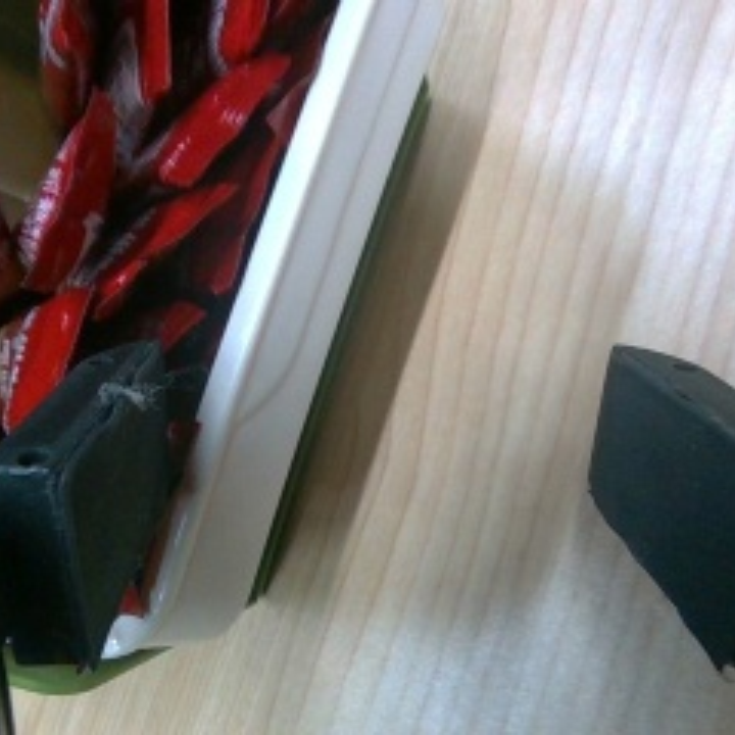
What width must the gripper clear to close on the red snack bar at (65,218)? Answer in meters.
0.012 metres
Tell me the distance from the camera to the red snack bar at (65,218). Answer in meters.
0.114 metres
